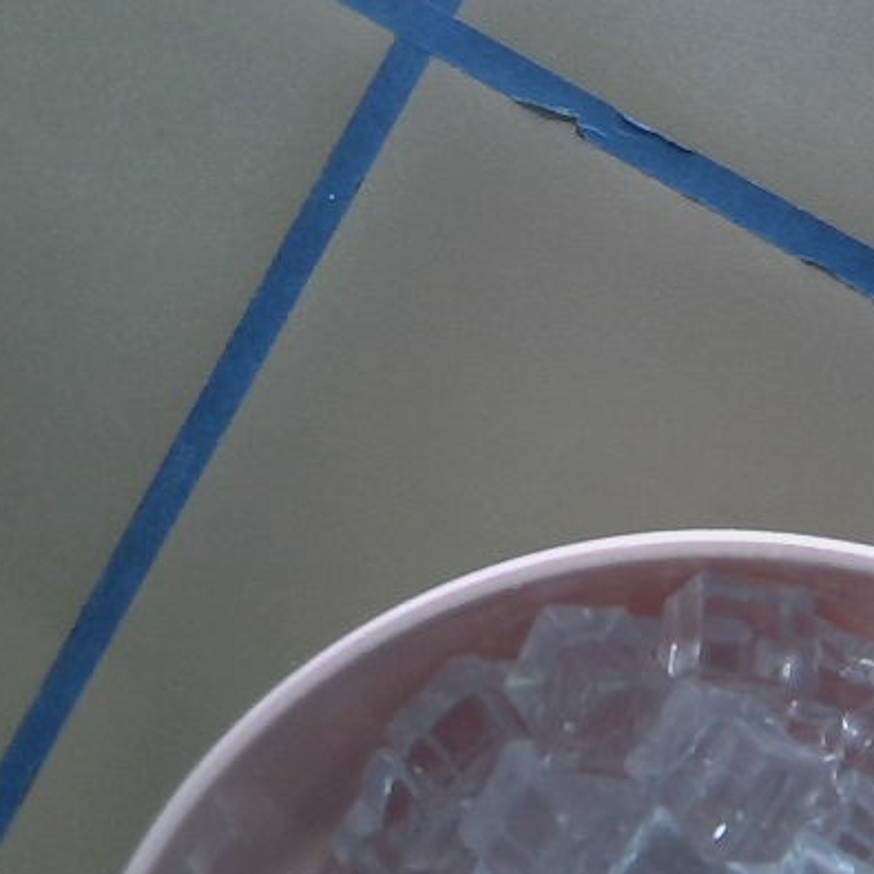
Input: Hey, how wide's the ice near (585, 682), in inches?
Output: 1.0 inches.
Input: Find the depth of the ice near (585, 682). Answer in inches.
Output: 7.4 inches.
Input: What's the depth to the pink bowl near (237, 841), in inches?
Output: 6.7 inches.
